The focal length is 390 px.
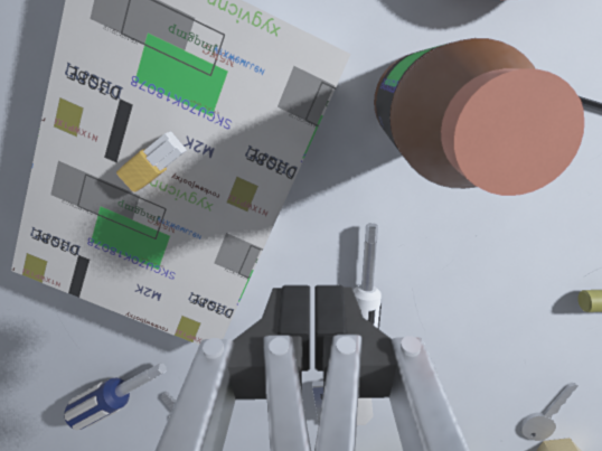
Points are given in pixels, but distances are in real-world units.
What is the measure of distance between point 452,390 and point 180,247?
207mm

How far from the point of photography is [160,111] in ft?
0.634

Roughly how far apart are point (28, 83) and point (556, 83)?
0.834 feet

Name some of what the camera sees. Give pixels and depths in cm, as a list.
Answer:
- plug [150,162]: 19.1 cm
- screwdriver [367,290]: 23.7 cm
- book [144,87]: 19.0 cm
- bottle [483,120]: 9.0 cm
- key [544,421]: 27.3 cm

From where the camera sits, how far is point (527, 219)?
22.5 centimetres

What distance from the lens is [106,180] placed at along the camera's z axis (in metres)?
0.209

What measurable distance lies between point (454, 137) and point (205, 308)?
7.15 inches

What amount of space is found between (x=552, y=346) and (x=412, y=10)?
0.226 meters

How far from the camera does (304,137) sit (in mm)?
191

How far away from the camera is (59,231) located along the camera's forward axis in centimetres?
22.3

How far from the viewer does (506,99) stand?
8.8cm

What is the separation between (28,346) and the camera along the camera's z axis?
0.293 meters

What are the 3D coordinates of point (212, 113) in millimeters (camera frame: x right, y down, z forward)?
(-43, -54, 191)

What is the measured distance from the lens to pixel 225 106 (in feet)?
0.621

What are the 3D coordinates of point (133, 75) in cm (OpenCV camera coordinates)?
(-7.9, -7.1, 18.8)
